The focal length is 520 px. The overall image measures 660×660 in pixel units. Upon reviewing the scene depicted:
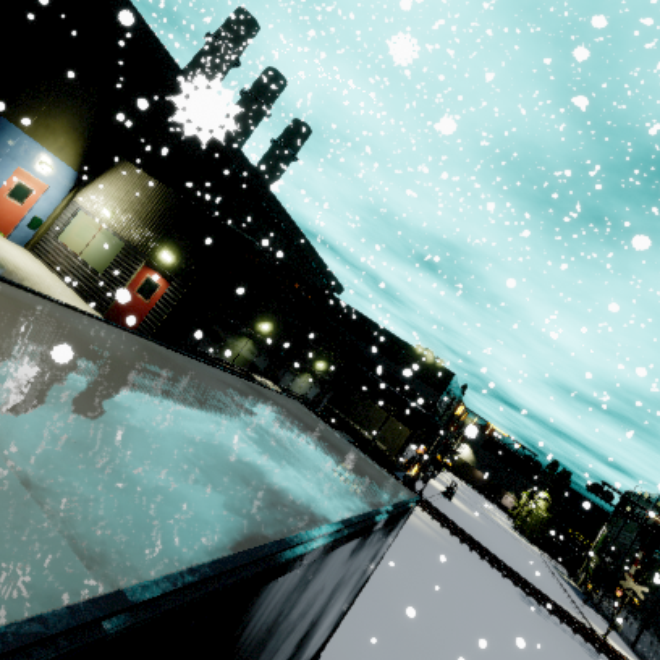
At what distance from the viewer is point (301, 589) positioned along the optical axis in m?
3.88

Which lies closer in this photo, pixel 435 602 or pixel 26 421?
pixel 26 421

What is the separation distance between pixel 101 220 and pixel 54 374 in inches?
710

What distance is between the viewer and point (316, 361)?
2759cm

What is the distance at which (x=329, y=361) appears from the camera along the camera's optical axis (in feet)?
95.8

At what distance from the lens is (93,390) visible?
2.88 metres

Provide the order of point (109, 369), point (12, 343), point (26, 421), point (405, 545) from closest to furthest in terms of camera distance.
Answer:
point (26, 421)
point (12, 343)
point (109, 369)
point (405, 545)

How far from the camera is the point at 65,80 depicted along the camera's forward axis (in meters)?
16.4

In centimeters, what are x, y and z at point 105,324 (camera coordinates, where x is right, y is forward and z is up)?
(-202, 459, 6)

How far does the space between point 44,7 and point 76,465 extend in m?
18.7

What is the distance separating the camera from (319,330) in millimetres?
25657

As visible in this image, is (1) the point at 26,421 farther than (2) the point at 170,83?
No

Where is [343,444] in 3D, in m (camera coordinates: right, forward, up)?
(0.19, 8.47, -1.75)

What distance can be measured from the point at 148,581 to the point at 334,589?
4275mm

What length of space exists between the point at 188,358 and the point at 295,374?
20744mm

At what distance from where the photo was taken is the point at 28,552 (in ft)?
4.76

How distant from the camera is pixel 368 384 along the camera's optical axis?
5326cm

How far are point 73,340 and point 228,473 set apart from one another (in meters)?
1.39

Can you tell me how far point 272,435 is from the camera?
5.17m

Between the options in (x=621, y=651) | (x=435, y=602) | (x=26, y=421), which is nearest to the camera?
(x=26, y=421)

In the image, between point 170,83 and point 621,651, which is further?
point 621,651

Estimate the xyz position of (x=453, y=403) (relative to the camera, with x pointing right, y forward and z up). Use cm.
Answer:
(1486, 6522, -856)

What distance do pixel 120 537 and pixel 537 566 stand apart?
74.1m
